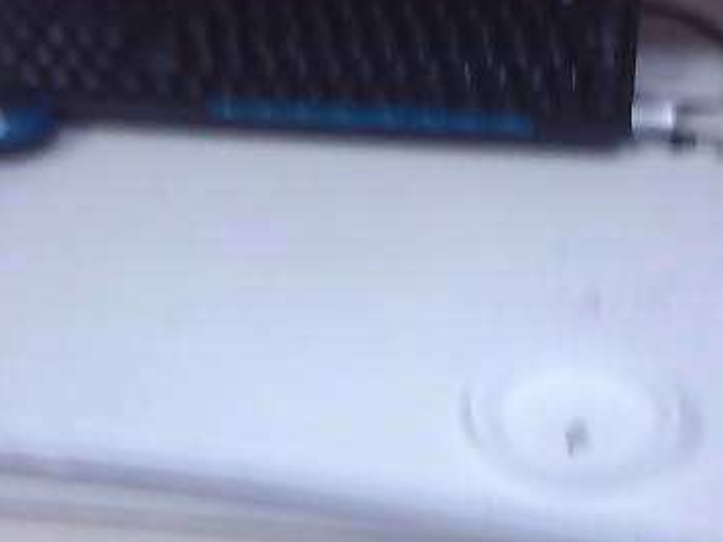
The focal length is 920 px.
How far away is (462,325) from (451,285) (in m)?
0.030

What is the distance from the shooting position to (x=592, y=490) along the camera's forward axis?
10.90 inches

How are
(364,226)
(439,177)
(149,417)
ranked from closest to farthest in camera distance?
1. (149,417)
2. (364,226)
3. (439,177)

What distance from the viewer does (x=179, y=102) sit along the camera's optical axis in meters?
0.526

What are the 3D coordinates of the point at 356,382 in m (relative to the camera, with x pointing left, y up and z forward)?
(0.002, -0.040, 0.329)

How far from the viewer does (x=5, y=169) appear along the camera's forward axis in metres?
0.497

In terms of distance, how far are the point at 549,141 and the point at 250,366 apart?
224 mm

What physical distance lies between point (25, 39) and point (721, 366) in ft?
1.489

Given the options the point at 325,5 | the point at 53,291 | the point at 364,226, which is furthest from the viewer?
the point at 325,5

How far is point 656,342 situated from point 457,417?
0.087m

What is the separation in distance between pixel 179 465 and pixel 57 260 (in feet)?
0.486

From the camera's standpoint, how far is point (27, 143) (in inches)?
20.09

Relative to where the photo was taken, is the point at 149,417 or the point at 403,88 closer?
the point at 149,417

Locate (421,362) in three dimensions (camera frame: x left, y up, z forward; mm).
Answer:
(-22, -34, 338)

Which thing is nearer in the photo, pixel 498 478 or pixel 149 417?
pixel 498 478

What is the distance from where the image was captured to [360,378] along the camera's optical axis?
332 mm

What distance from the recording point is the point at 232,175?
0.483 meters

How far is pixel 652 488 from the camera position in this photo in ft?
0.905

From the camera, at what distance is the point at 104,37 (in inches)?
22.59

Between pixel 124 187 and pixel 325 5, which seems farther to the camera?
pixel 325 5

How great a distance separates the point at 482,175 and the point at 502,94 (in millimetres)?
56

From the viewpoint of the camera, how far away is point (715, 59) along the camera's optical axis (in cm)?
58.3

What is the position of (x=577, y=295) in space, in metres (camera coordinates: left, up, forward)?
(-0.088, -0.010, 0.372)
